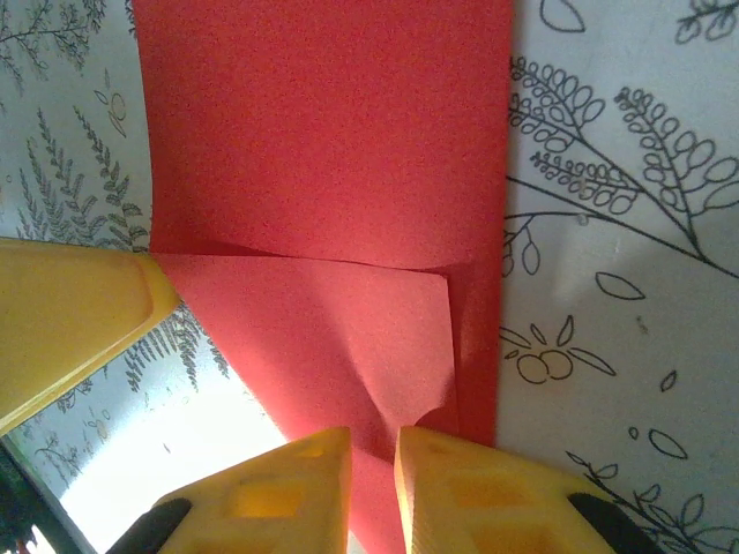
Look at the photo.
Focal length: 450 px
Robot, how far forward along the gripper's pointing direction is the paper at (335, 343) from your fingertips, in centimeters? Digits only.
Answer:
1.1
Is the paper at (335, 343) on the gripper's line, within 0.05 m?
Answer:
Yes
